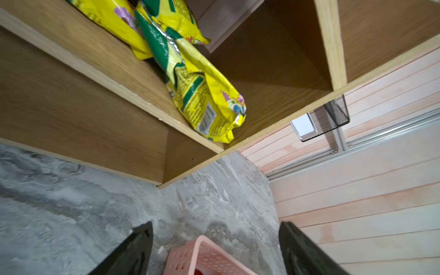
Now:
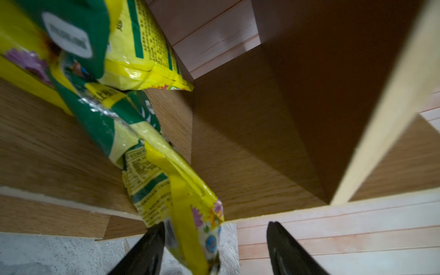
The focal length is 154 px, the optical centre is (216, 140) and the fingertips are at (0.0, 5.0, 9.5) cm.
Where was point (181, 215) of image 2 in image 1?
[216, 94]
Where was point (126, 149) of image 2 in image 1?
[175, 65]
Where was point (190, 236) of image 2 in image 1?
[223, 104]
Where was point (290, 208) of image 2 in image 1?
[302, 106]
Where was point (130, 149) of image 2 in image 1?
[177, 66]
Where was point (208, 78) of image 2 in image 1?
[223, 46]
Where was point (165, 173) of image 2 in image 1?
[201, 76]
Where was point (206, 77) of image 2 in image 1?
[221, 46]
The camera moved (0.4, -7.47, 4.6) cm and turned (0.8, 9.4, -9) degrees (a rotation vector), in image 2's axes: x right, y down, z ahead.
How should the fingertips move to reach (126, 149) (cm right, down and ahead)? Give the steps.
Same point in image 1: (175, 65)
Lens distortion: small, but non-square pixels can throw off triangulation
Depth ≈ 8.9 cm
Right of the camera = (x − centre x) × depth ÷ focal length = (126 − 216) × 8.9 ÷ 154 = -5.2 cm
Down from the camera = (y − centre y) × depth ÷ focal length = (149 − 140) × 8.9 ÷ 154 = 0.5 cm
From the fingertips = (right, down, depth) − fingertips = (-5.2, 0.5, 8.9) − (0.0, 5.0, 9.5) = (-5.2, -4.5, -0.6) cm
Between the fingers? no
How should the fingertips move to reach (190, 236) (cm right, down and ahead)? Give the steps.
Same point in image 1: (223, 104)
Lens distortion: small
With the camera's turn undone = (223, 104) rotated by (-0.8, -9.4, 9) degrees = (203, 106)
Parallax in y = 106 − 236 = -130 px
Pixels from centre = 106 − 140 = -34 px
Depth = (focal length × move down − pixels from centre × move ahead) ÷ parallax = (154 × (-7.47) − (-34) × 4.6) ÷ (-130) = (-1150.38 − (-156.4)) ÷ (-130) = -993.98 ÷ (-130) = 7.6 cm
Right of the camera ≈ -1.3 cm
Down from the camera ≈ 4.5 cm
From the fingertips = (right, down, depth) − fingertips = (-1.3, 4.5, 7.6) − (0.0, 5.0, 9.5) = (-1.3, -0.5, -1.9) cm
Between the fingers? maybe
